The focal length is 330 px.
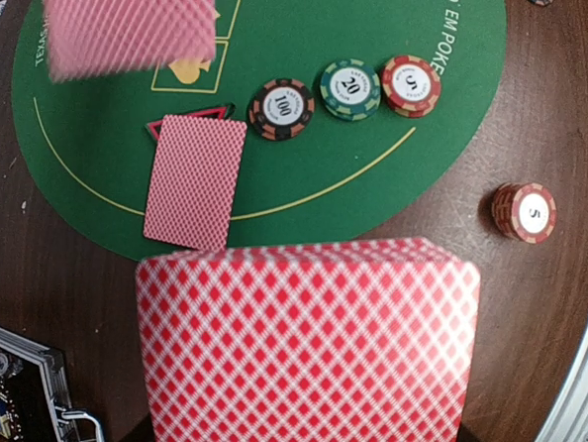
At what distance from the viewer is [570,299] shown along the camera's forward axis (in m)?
0.203

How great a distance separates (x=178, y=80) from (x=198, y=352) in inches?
8.96

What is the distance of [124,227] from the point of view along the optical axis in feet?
0.770

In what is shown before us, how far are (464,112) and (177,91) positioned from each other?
0.690 ft

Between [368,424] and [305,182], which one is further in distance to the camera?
[305,182]

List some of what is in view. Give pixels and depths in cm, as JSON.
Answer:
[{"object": "lone card", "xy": [196, 180], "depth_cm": 21.6}]

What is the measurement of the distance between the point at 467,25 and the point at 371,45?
0.084 m

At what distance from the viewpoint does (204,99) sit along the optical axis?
0.226 metres

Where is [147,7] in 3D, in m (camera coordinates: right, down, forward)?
(-0.046, -0.068, 0.084)

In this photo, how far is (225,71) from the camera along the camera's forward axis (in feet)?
0.734

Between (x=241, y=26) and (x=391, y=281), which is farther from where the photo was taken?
(x=241, y=26)

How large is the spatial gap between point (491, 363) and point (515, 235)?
10.4 centimetres

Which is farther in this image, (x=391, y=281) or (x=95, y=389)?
(x=95, y=389)

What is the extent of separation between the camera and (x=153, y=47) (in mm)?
85

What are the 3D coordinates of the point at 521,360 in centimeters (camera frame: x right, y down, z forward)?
(18.3, 11.1, 20.9)

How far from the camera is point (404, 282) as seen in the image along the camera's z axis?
0.053m

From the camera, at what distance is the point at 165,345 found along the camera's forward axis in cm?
5.5

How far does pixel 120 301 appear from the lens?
0.786 ft
